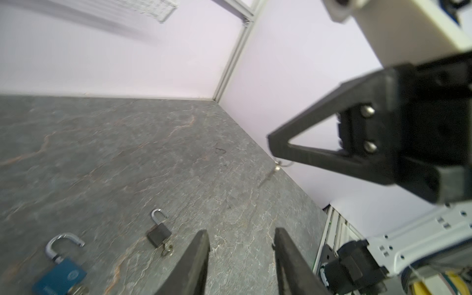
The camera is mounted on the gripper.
Query: Which direction, left or right, aligns the end effector with the black padlock at (159, 234)?
Result: left
Query: Q: in the tool frame, how should the end effector translate to align with the blue padlock at (59, 282) in mm?
Result: 225 mm left and 151 mm down
Query: I need the approach-axis distance from the fingertips to the blue padlock at (59, 282). I need it in mm.
Result: 56 mm
